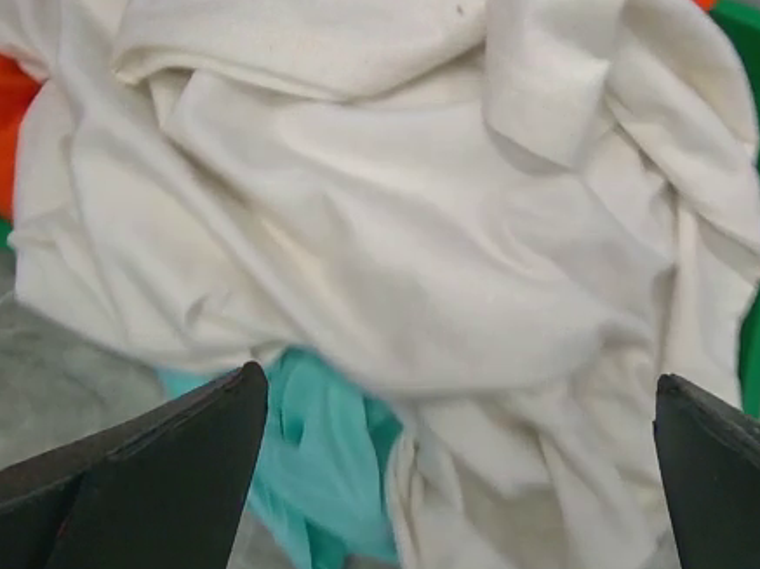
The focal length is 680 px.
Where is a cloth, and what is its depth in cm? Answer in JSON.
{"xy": [423, 136], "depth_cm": 23.4}
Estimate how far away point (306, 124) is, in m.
0.236
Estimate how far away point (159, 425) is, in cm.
10.8
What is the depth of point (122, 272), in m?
0.223
